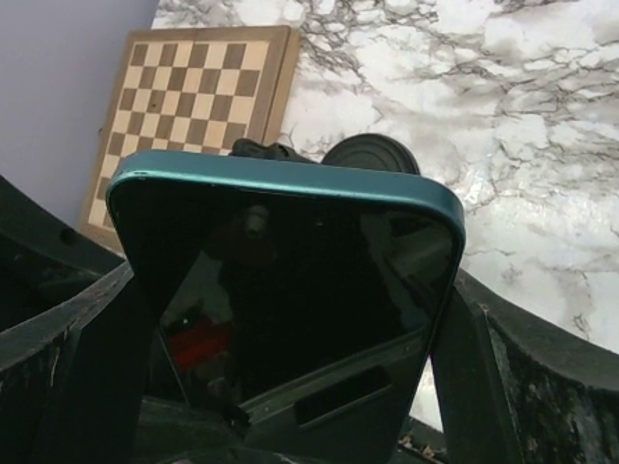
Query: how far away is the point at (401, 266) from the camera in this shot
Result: 11.1 cm
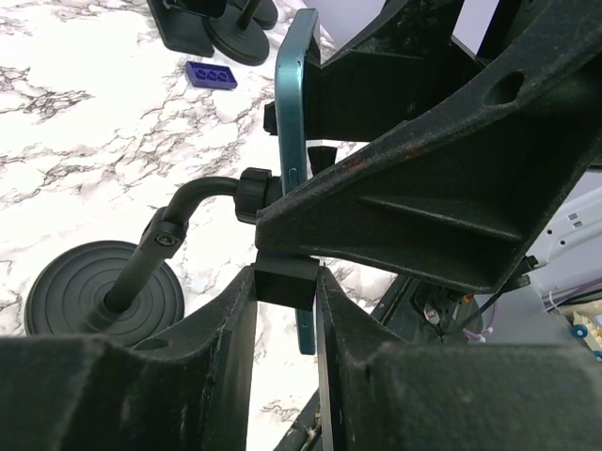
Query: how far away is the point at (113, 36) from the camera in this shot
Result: 42.7 cm
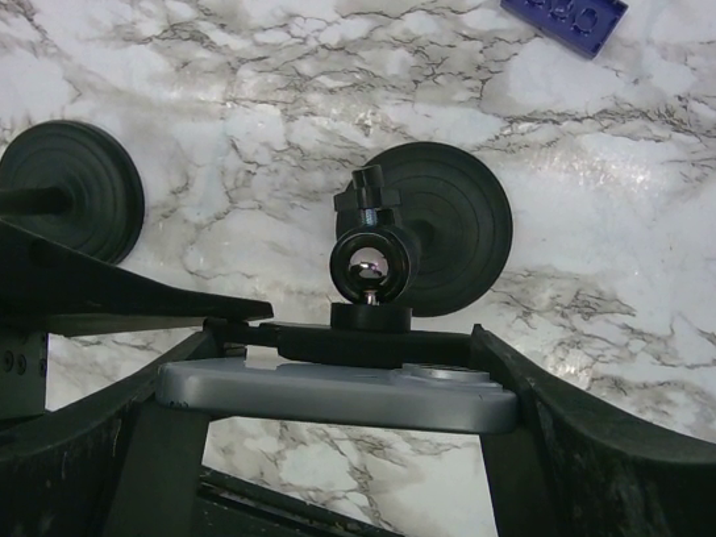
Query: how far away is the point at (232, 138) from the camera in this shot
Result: 35.4 cm
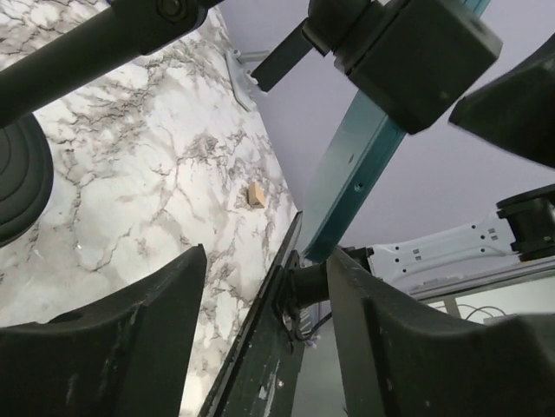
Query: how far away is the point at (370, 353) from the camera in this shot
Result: 8.2 cm
